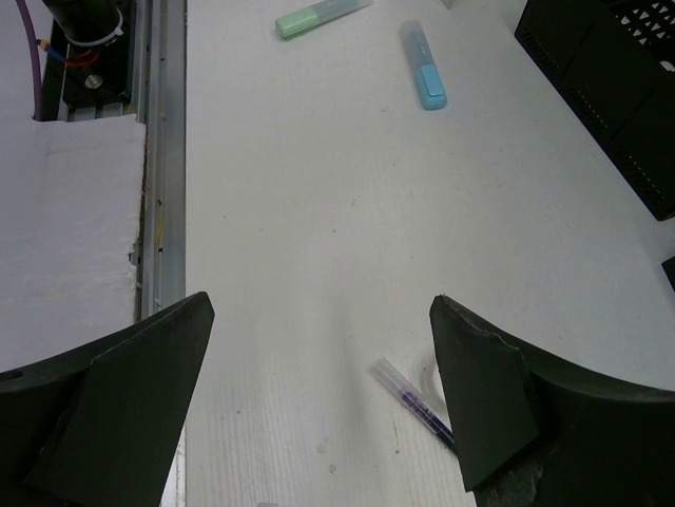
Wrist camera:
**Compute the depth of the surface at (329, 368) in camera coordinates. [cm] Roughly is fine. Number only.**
32

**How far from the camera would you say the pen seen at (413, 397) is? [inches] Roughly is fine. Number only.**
12

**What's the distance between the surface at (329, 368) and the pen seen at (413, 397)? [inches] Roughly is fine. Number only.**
3

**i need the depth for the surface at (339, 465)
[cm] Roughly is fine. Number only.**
30

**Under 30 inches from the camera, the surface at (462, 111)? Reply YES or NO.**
YES.

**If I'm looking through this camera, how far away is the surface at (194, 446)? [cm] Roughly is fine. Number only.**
30

